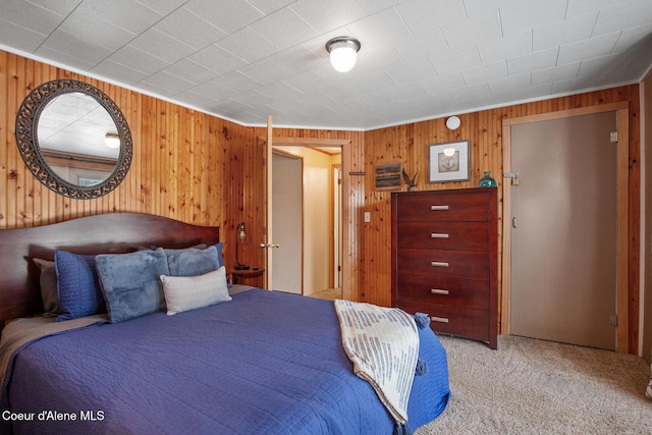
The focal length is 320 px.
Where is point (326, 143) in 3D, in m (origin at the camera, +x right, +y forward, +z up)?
(0.01, 3.91, 0.92)

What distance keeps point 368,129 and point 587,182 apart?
7.56ft

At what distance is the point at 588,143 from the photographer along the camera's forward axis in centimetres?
287

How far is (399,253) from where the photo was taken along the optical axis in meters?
3.23

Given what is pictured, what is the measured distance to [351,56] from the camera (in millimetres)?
2014

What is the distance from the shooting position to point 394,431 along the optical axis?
1.34m

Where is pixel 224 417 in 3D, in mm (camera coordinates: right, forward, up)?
(-301, 938, -594)

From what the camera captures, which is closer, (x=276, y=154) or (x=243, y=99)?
(x=243, y=99)

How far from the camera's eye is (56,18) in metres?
1.80

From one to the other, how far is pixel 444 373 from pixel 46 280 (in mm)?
2535

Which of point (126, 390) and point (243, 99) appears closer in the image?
point (126, 390)

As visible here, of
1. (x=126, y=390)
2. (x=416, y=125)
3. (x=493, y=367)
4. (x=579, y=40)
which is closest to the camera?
(x=126, y=390)

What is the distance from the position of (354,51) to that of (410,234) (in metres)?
1.81

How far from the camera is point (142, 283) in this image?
1986 millimetres

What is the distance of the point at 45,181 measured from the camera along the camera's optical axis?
224 centimetres

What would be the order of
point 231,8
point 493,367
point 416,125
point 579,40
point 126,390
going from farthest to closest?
point 416,125
point 493,367
point 579,40
point 231,8
point 126,390

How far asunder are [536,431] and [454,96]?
8.71 feet

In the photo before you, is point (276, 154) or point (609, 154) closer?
point (609, 154)

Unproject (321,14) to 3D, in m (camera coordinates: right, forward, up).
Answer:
(-0.03, 1.76, 1.13)

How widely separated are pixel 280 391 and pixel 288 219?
3.67 meters

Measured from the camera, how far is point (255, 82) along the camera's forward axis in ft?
8.79

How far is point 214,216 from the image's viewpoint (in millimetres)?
3453

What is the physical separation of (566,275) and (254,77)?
3323 mm
